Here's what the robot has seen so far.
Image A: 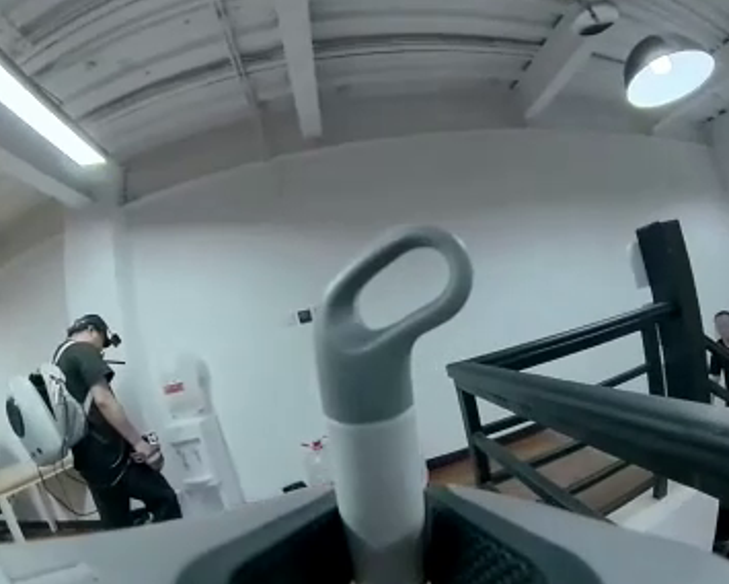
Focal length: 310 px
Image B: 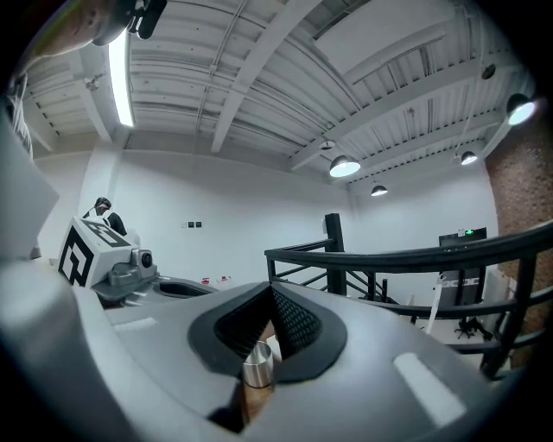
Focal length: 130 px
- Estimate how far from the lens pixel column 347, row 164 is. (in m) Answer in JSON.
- {"estimate_m": 1.77}
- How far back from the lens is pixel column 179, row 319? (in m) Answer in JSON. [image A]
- {"estimate_m": 2.17}
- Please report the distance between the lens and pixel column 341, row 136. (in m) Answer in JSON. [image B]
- {"estimate_m": 1.97}
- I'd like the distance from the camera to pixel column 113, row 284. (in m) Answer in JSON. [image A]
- {"estimate_m": 1.99}
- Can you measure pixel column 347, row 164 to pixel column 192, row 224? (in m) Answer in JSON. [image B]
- {"estimate_m": 2.60}
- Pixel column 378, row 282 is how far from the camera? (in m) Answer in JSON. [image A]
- {"estimate_m": 2.23}
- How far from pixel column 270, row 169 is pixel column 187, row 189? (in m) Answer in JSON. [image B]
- {"estimate_m": 1.74}
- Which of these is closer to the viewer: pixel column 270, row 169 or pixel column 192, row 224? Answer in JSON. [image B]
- {"estimate": "pixel column 192, row 224"}
